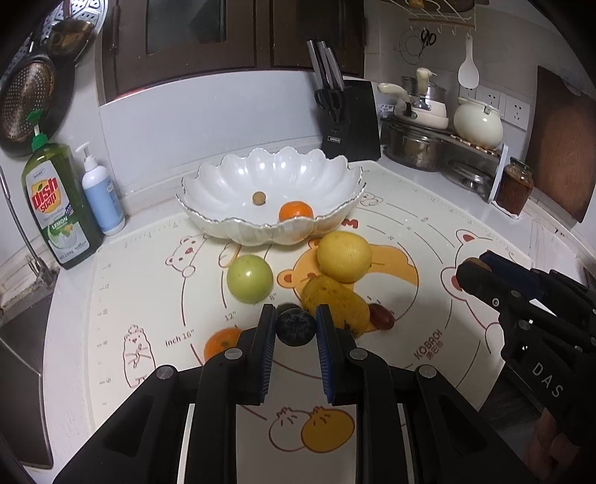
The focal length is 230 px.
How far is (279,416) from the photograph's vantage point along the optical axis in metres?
0.15

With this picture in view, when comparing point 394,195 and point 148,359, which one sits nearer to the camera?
point 148,359

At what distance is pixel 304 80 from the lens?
45.2cm

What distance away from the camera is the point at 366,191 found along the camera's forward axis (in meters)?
0.43

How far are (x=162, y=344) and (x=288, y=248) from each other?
0.19 metres

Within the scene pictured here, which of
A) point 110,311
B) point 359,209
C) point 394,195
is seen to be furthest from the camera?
point 394,195

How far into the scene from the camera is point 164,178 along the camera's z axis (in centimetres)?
41.2

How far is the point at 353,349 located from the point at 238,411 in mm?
134

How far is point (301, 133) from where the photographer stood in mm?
546

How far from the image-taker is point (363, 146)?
1.730ft

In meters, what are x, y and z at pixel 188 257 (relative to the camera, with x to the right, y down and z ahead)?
(-0.147, 0.005, 0.291)

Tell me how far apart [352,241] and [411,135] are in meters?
0.51

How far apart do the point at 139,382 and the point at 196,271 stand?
0.509 ft

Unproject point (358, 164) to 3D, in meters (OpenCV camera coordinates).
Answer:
(0.160, -0.227, 0.538)

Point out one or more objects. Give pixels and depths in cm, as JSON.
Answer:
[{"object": "yellow lemon", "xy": [344, 256], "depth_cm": 22.7}, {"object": "orange", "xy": [222, 341], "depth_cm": 15.9}, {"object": "scalloped white bowl", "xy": [224, 179], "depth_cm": 40.0}, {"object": "tiny brown fruit", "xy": [258, 198], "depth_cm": 36.3}, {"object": "green apple", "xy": [250, 278], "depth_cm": 21.4}, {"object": "red grape", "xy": [382, 317], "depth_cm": 20.0}]

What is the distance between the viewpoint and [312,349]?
0.635 ft

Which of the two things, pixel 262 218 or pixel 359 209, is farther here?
pixel 359 209

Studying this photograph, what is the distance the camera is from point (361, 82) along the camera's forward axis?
0.43 m
